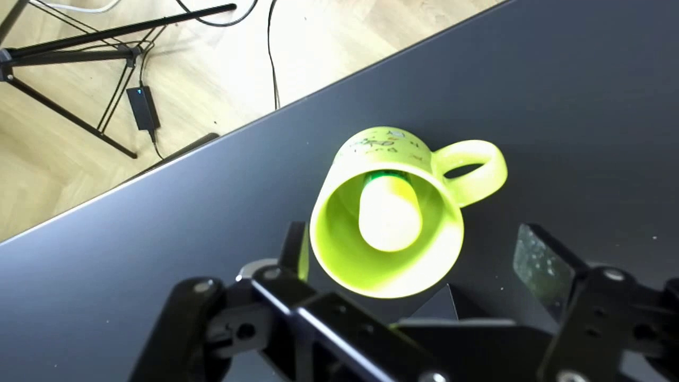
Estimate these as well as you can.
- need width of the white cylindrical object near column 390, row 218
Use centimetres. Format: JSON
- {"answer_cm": 3.0}
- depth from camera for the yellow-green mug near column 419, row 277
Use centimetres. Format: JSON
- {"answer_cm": 23.1}
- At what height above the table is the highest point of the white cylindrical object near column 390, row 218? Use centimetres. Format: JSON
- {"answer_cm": 12.7}
